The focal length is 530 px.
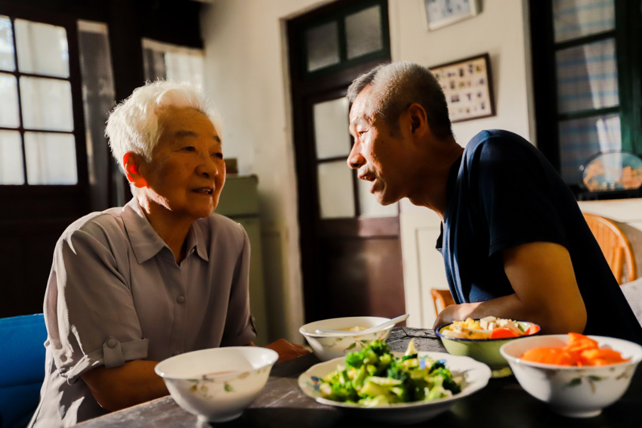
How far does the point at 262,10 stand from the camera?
4.38 metres

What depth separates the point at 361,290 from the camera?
4102 millimetres

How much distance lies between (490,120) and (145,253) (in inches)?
93.0

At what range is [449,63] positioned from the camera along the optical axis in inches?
127

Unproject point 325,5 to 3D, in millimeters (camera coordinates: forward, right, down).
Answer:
(4020, 37, -1570)

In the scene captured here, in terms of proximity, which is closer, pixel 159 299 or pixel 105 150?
pixel 159 299

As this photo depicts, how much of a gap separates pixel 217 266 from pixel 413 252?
2.20m

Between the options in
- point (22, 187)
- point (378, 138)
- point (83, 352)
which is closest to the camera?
point (83, 352)

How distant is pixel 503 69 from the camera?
3031 millimetres

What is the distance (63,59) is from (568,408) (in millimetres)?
4190

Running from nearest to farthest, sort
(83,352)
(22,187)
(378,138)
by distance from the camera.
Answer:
(83,352), (378,138), (22,187)

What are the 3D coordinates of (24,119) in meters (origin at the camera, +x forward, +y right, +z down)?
(3.76, -2.09, -0.66)

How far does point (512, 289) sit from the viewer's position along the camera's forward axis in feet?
3.90

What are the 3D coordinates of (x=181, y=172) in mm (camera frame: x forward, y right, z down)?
(1411, -368, -110)

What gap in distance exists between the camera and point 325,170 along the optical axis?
4.27 m

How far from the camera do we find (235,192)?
4141 mm

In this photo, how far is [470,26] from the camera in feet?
10.3

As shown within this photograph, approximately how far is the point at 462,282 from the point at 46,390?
1.05 m

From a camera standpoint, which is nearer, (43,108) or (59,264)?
(59,264)

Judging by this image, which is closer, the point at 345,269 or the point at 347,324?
the point at 347,324

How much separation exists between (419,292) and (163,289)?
2.42 metres

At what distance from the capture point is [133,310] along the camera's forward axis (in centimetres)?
124

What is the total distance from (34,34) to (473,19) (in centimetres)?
302
